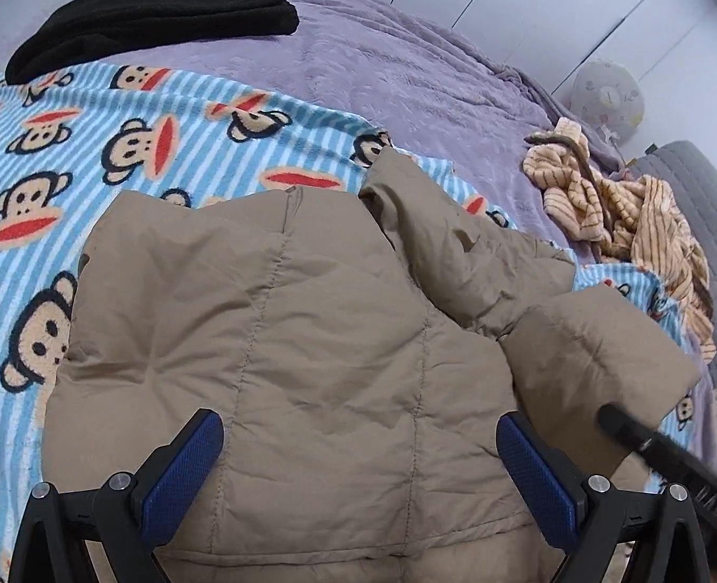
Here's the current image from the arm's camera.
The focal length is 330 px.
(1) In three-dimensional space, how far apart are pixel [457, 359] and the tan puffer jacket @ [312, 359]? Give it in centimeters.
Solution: The distance is about 9.9 centimeters.
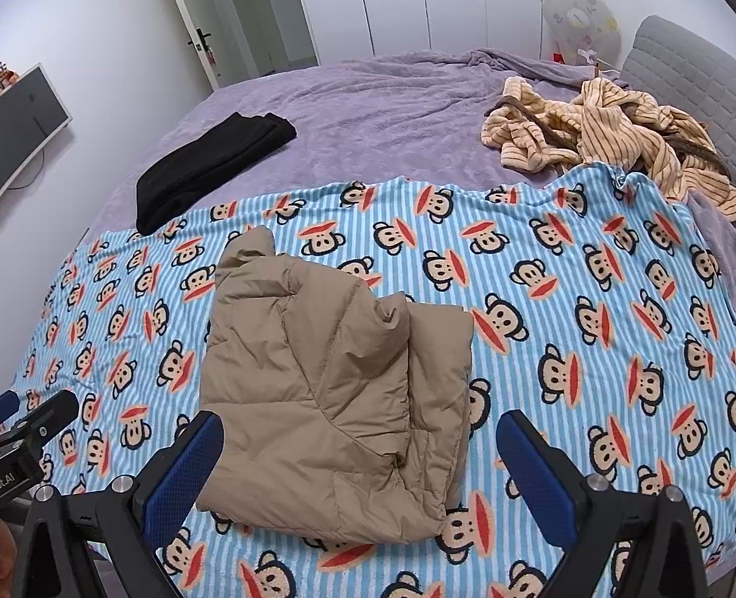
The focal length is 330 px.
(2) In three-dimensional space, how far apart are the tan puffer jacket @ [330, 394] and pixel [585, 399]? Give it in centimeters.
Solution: The distance is about 32.8 centimeters.
